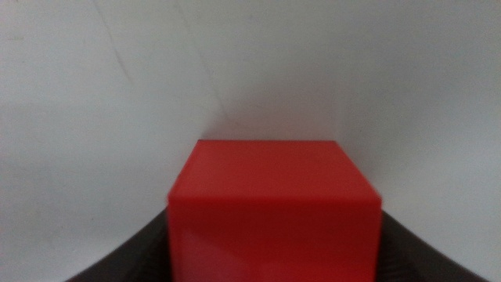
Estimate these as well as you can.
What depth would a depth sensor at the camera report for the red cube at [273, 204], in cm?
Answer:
In this image, the depth of the red cube at [273, 204] is roughly 8.7cm.
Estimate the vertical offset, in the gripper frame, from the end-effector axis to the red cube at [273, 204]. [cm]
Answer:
In end-effector coordinates, the vertical delta from the gripper's pointing axis to the red cube at [273, 204] is 2.6cm up.
